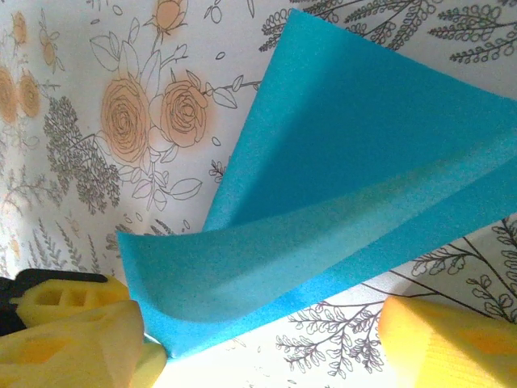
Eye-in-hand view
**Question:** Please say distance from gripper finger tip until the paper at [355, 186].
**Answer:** about 1.8 inches

